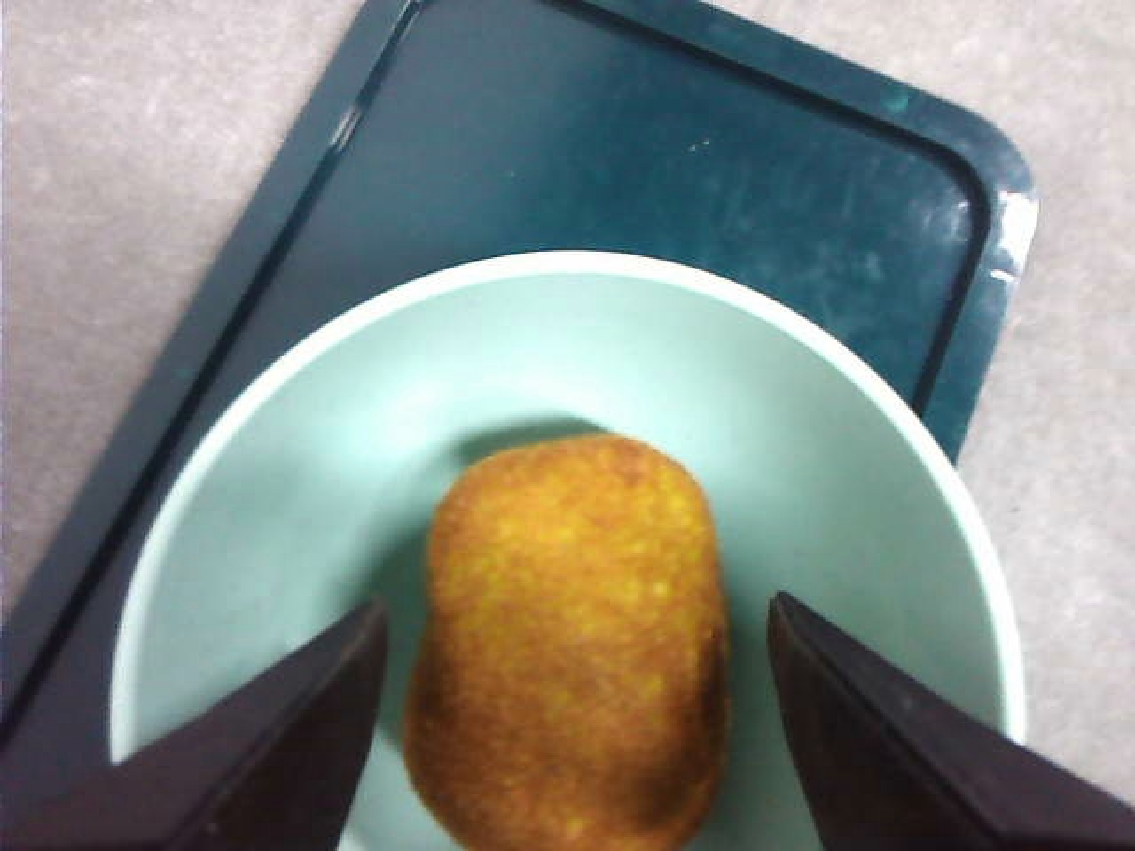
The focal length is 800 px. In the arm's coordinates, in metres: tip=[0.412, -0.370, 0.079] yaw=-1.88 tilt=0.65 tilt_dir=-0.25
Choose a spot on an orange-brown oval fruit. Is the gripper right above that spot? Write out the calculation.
Orange-brown oval fruit: pixel (573, 640)
Where the gripper would land: (587, 619)
Offset right in the image ~ -0.002 m
Offset up in the image ~ -0.003 m
Image right, in the arm's axes = (cos(yaw), sin(yaw)) = (cos(-1.88), sin(-1.88)) = (-0.304, -0.953)
Image up, in the arm's axes = (-sin(yaw), cos(yaw)) = (0.953, -0.304)
Move = offset right * image right + offset up * image up = -0.002 * (-0.304, -0.953) + (-0.003) * (0.953, -0.304) = (-0.002, 0.003) m
Target = tip + move = (0.412, -0.370) + (-0.002, 0.003) = (0.410, -0.367) m
Distance to move = sqrt((-0.002)**2 + 0.003**2) = 0.004 m
Lined up (within 0.02 m)? 0.004 < 0.02, so yes
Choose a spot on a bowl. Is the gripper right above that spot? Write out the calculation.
Bowl: pixel (853, 497)
Where the gripper would land: (587, 619)
Offset right in the image ~ 0.043 m
Offset up in the image ~ 0.019 m
Image right, in the arm's axes = (cos(yaw), sin(yaw)) = (cos(-1.88), sin(-1.88)) = (-0.304, -0.953)
Image up, in the arm's axes = (-sin(yaw), cos(yaw)) = (0.953, -0.304)
Move = offset right * image right + offset up * image up = 0.043 * (-0.304, -0.953) + 0.019 * (0.953, -0.304) = (0.005, -0.047) m
Target = tip + move = (0.412, -0.370) + (0.005, -0.047) = (0.417, -0.417) m
Distance to move = sqrt(0.005**2 + (-0.047)**2) = 0.047 m
Lined up (within 0.02 m)? 0.047 >= 0.02, so no
